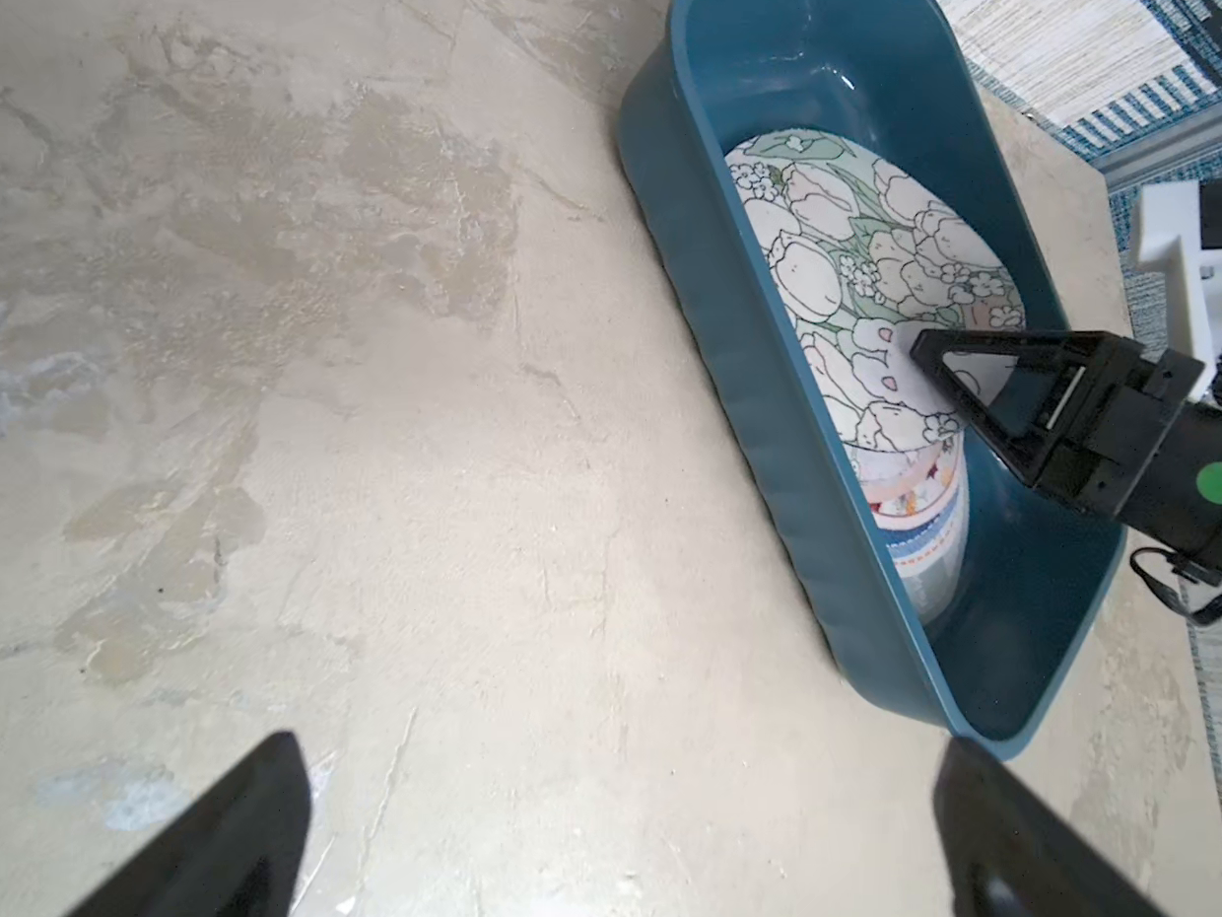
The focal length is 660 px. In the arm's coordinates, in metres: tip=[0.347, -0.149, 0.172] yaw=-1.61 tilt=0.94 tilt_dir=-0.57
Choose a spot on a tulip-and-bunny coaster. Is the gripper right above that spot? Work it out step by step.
Tulip-and-bunny coaster: at (849, 262)
Going straight down, the gripper lands at: (376, 690)
Offset right in the picture ≈ 0.206 m
Offset up in the picture ≈ 0.186 m
Picture right, in the arm's axes = (cos(yaw), sin(yaw)) = (cos(-1.61), sin(-1.61)) = (-0.039, -0.999)
Picture up, in the arm's axes = (-sin(yaw), cos(yaw)) = (0.999, -0.039)
Move = offset right × picture right + offset up × picture up = 0.206 × (-0.039, -0.999) + 0.186 × (0.999, -0.039) = (0.178, -0.213) m
New position = tip + move = (0.347, -0.149) + (0.178, -0.213) = (0.525, -0.362) m
Distance to move = √(0.178² + (-0.213)²) = 0.278 m
Lined up (within 0.02 m)? 0.278 ≥ 0.02, so no
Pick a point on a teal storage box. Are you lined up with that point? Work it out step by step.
Teal storage box: at (798, 58)
Going straight down, the gripper lands at: (376, 690)
Offset right in the picture ≈ 0.197 m
Offset up in the picture ≈ 0.316 m
Picture right, in the arm's axes = (cos(yaw), sin(yaw)) = (cos(-1.61), sin(-1.61)) = (-0.039, -0.999)
Picture up, in the arm's axes = (-sin(yaw), cos(yaw)) = (0.999, -0.039)
Move = offset right × picture right + offset up × picture up = 0.197 × (-0.039, -0.999) + 0.316 × (0.999, -0.039) = (0.308, -0.209) m
New position = tip + move = (0.347, -0.149) + (0.308, -0.209) = (0.655, -0.358) m
Distance to move = √(0.308² + (-0.209)²) = 0.372 m
Lined up (within 0.02 m)? 0.372 ≥ 0.02, so no
